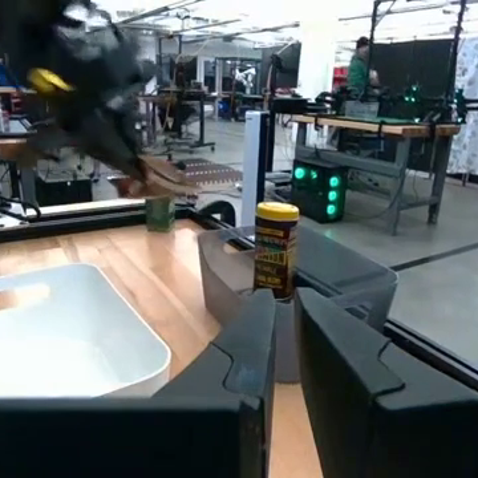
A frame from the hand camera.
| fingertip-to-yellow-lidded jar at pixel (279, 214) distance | 394 millimeters |
